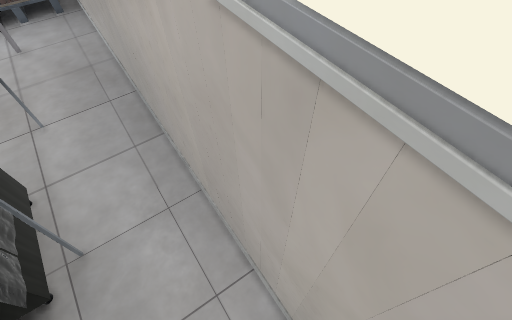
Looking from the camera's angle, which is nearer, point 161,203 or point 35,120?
point 161,203

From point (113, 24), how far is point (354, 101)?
1.88 meters

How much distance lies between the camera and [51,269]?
1.51 m

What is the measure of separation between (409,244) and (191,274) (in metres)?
1.35

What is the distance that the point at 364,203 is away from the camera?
38.5 centimetres

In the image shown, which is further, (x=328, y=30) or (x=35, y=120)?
(x=35, y=120)

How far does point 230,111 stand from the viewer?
0.67 m

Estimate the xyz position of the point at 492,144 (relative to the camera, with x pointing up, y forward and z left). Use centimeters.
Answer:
(1.1, 20.4, -17.3)

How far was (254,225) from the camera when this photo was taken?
1.03 meters

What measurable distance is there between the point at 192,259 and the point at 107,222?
0.58 metres

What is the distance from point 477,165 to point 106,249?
1.76 meters

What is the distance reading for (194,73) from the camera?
2.524ft

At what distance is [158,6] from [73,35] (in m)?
2.89

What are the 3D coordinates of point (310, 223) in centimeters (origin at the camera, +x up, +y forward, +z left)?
(-13.2, 57.7, -11.3)

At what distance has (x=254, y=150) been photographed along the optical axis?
0.66 m

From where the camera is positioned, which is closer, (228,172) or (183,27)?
(183,27)

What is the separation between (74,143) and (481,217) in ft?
7.76

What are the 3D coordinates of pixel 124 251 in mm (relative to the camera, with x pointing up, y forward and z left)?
(-513, 1560, 738)

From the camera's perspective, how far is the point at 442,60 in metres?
0.22

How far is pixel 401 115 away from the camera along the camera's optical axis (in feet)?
0.83

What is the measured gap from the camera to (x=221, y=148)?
2.970ft

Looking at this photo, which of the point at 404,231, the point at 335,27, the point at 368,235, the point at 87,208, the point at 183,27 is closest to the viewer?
the point at 335,27

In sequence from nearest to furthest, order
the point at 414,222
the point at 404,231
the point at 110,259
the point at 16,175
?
the point at 414,222 < the point at 404,231 < the point at 110,259 < the point at 16,175
